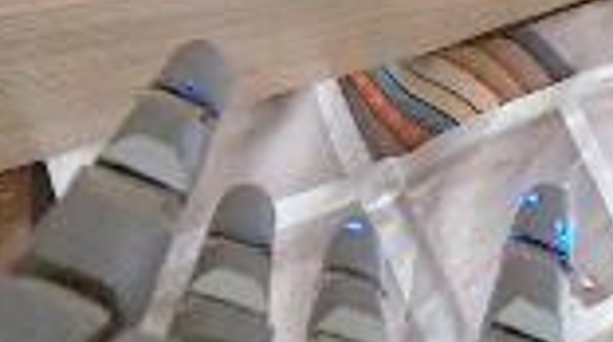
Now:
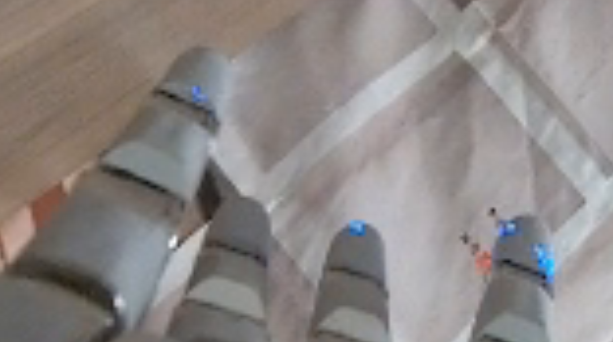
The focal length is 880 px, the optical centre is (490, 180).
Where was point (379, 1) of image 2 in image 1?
[295, 128]
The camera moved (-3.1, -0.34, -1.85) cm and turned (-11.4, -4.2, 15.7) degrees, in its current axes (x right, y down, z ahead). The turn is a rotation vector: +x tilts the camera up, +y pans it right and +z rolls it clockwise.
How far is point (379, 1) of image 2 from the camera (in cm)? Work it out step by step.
Same point in image 1: (295, 128)
Lens distortion: small, but non-square pixels can throw off triangulation
Estimated depth ≈ 59.7 cm
